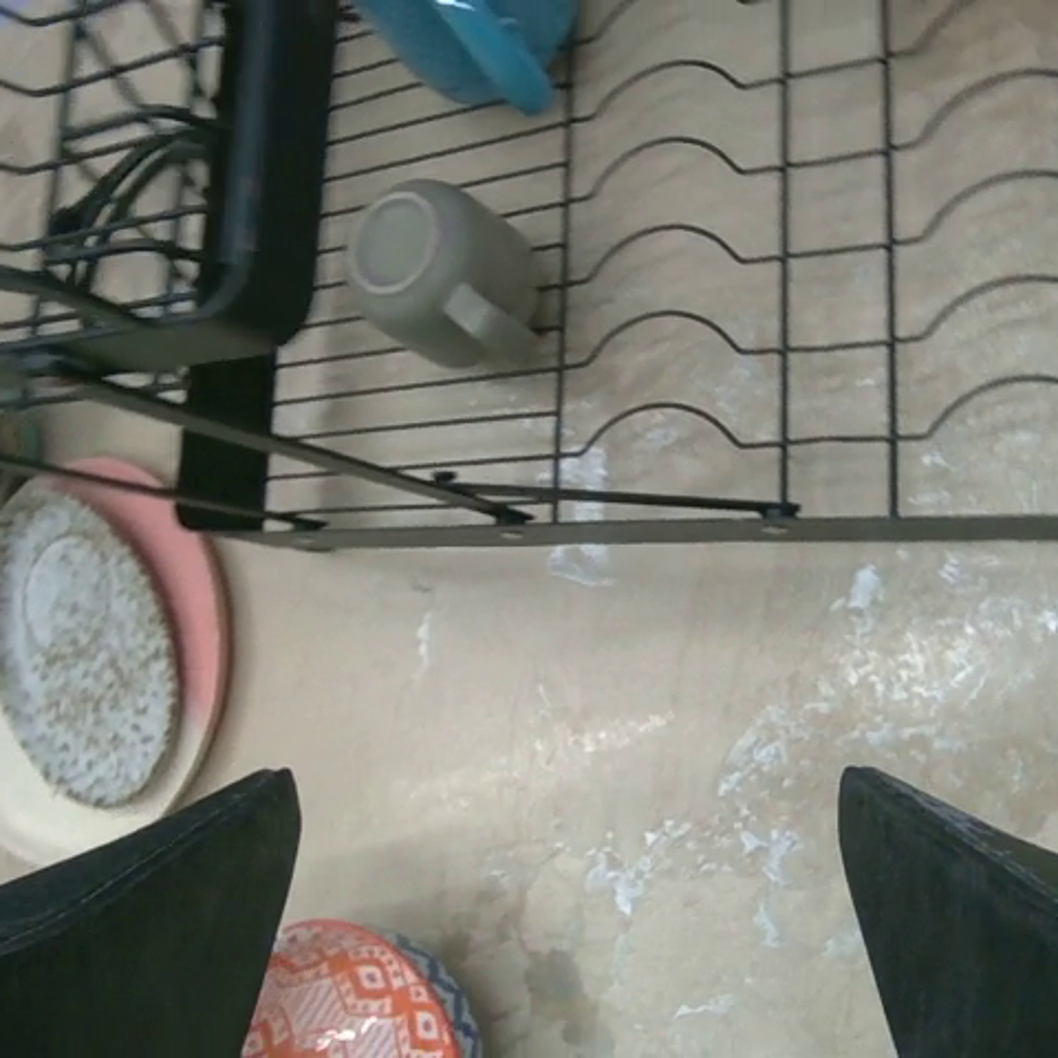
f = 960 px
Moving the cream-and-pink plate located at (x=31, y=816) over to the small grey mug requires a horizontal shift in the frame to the right.
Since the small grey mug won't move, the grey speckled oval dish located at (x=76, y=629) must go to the right in the image to meet it.
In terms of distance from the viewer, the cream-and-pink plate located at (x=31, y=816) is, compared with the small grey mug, farther.
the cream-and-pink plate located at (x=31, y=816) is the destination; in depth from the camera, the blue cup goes farther
